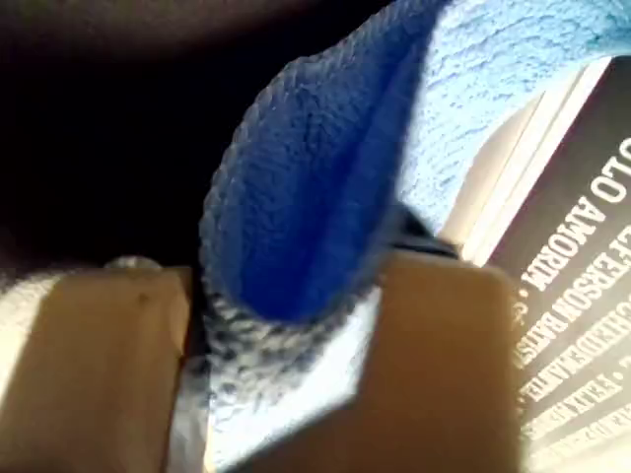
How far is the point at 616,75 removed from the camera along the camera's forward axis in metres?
0.38

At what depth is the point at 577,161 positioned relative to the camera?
0.45 m

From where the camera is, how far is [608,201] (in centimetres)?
45.7

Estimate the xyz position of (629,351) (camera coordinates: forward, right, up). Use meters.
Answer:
(0.556, 0.363, -0.115)

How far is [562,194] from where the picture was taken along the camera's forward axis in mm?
485

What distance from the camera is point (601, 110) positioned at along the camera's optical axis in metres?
0.41

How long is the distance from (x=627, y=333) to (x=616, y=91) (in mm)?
280

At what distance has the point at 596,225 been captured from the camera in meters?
0.48

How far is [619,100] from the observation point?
1.291 ft

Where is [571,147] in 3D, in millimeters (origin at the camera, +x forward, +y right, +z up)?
(446, 240, 84)

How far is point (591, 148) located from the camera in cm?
43.4

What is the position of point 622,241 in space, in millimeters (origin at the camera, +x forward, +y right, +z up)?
(474, 303, 2)

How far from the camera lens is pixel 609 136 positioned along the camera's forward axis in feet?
1.37
